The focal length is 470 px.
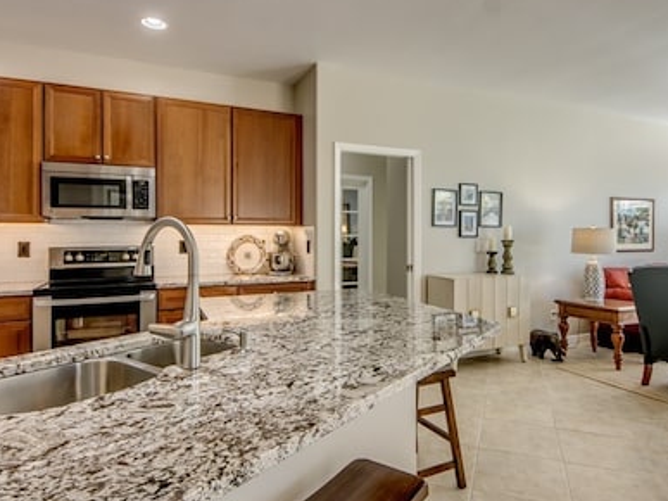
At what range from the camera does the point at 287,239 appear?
4.41 meters

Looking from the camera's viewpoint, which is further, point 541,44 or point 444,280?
point 444,280

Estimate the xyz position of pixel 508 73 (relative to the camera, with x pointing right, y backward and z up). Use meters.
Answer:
(1.57, -4.11, 1.59)

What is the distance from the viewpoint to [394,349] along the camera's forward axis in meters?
1.47

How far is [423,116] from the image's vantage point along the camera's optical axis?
175 inches

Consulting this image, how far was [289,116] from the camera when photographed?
416 cm

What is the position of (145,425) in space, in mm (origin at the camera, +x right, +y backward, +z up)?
(-369, -950, -343)

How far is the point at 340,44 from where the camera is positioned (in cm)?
347

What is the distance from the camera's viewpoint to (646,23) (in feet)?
10.0

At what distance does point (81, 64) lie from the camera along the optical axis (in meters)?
3.67

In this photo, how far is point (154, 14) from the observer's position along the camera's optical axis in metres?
2.99

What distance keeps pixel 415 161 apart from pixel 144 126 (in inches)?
93.6

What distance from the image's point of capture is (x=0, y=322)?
3077mm

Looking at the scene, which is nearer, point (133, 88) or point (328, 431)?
point (328, 431)

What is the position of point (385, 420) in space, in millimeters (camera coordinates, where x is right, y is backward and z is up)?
(187, -1687, -601)

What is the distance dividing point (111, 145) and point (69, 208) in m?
0.55

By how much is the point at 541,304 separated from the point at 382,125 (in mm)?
2701

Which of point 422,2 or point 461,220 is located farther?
point 461,220

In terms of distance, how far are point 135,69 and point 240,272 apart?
1.88m

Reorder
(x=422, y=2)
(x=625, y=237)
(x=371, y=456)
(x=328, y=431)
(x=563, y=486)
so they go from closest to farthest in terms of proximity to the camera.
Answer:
1. (x=328, y=431)
2. (x=371, y=456)
3. (x=563, y=486)
4. (x=422, y=2)
5. (x=625, y=237)

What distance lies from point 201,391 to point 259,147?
3.17 m

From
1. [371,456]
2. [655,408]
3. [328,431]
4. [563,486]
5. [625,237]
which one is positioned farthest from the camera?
[625,237]

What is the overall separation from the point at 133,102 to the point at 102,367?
9.01 ft
